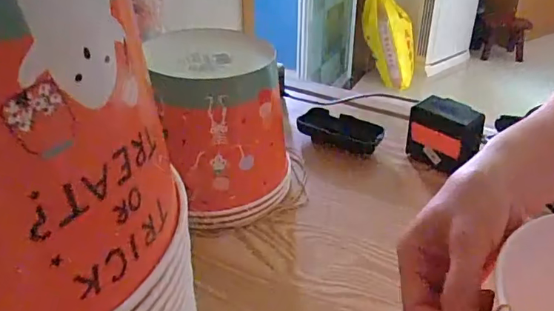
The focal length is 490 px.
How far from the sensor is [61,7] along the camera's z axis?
0.481 feet

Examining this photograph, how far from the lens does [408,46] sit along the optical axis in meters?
2.615

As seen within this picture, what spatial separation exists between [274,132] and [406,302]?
239 millimetres

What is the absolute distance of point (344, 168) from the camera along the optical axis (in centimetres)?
58.8

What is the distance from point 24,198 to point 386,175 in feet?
1.539

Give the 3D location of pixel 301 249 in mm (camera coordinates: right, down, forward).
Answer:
(25, 89, 476)

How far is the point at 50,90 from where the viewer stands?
5.88 inches

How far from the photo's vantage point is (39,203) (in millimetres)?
158

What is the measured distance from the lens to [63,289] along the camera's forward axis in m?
0.174

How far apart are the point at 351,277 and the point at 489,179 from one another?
183 mm

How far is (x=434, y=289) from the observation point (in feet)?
0.929

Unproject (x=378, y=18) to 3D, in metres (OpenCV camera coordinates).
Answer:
(0.530, -0.715, 2.492)

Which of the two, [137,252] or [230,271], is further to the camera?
[230,271]

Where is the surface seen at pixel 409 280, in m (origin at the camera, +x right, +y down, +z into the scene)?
(0.081, 0.075, 0.294)

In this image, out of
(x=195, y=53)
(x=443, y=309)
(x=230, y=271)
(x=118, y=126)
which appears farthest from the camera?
(x=195, y=53)

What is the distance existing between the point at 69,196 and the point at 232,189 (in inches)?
12.63

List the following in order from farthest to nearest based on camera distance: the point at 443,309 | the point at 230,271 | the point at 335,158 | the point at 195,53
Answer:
the point at 335,158 > the point at 195,53 > the point at 230,271 > the point at 443,309

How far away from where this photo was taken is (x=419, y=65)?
2.737 metres

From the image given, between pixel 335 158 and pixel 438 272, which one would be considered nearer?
pixel 438 272

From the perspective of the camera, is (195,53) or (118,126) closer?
(118,126)

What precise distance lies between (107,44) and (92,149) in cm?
3.4

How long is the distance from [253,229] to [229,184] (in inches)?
2.01

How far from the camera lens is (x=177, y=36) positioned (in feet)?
1.724
